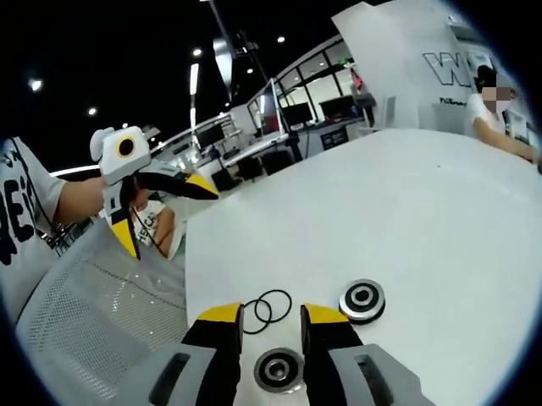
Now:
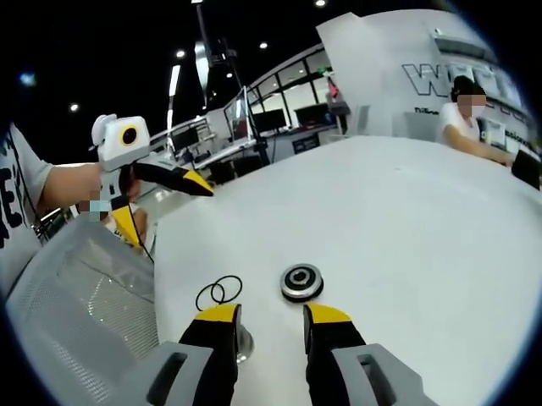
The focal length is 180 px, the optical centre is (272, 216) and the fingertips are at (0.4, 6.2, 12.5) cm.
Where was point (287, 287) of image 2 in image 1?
[348, 308]
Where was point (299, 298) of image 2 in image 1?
[359, 320]
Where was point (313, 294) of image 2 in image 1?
[374, 316]
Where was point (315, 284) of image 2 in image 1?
[378, 305]
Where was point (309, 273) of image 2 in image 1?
[372, 292]
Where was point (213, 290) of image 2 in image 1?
[257, 307]
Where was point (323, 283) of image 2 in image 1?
[385, 302]
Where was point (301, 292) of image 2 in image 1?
[363, 314]
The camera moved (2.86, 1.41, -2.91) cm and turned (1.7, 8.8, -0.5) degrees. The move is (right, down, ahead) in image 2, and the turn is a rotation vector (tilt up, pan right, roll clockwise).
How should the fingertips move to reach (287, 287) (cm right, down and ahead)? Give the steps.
In image 1: (348, 308)
Lens distortion: too large to triangulate
Depth ≈ 16.3 cm
Right of the camera ≈ 1.4 cm
Down from the camera ≈ 6.8 cm
Offset = (right, down, depth) - fingertips = (1.4, 6.8, 16.3) - (0.4, 6.2, 12.5) = (1.0, 0.6, 3.8) cm
Between the fingers? no
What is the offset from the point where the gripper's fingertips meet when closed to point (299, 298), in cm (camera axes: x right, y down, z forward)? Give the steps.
In image 1: (359, 320)
Lens distortion: too large to triangulate
Depth ≈ 15.3 cm
Right of the camera ≈ 2.5 cm
Down from the camera ≈ 7.6 cm
Offset = (right, down, depth) - fingertips = (2.5, 7.6, 15.3) - (0.4, 6.2, 12.5) = (2.1, 1.4, 2.8) cm
Between the fingers? no
